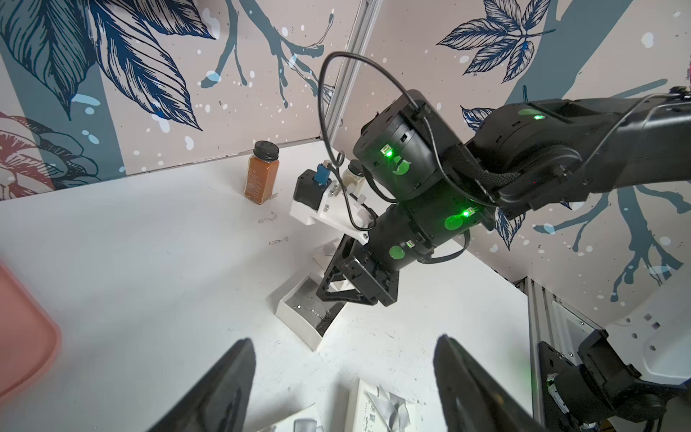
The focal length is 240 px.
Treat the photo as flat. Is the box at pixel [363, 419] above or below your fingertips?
below
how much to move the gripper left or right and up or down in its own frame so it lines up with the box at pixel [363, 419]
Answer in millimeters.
20 millimeters to the right / 204 millimeters down
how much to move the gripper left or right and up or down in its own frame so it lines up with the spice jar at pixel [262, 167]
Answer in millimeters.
143 millimeters to the left / 41 millimeters down
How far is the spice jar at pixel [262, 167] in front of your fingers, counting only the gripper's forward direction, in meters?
0.353 meters
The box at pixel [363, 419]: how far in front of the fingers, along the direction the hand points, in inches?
2.8 inches
